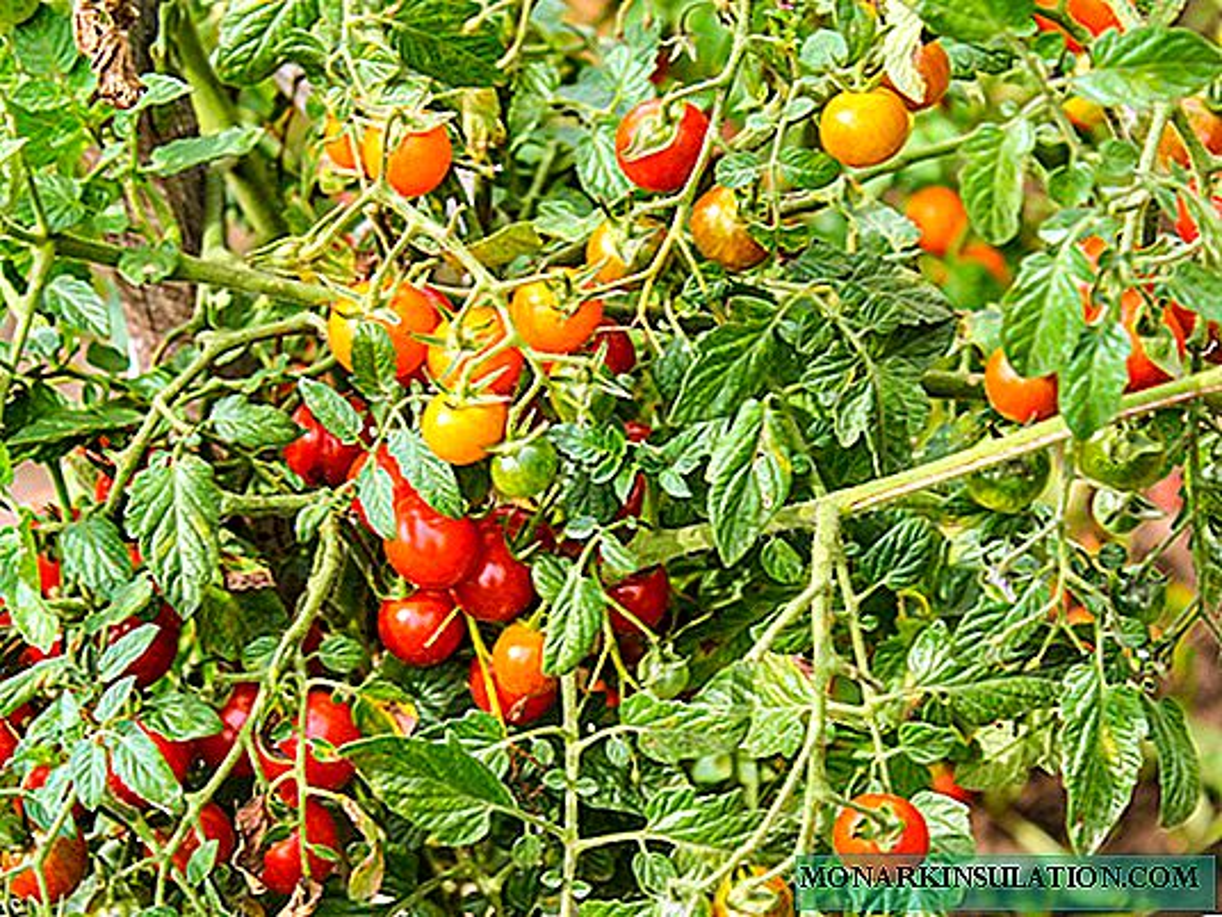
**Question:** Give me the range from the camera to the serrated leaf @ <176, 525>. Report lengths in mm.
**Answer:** About 759 millimeters.

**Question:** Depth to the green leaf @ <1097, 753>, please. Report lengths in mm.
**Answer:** About 700 millimeters.

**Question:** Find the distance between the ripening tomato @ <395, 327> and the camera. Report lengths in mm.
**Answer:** About 762 millimeters.

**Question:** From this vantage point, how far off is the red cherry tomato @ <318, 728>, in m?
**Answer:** About 0.80 meters.

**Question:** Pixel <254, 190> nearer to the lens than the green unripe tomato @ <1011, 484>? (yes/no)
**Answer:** No.

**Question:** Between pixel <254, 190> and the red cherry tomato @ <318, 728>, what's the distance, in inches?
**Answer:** About 11 inches.

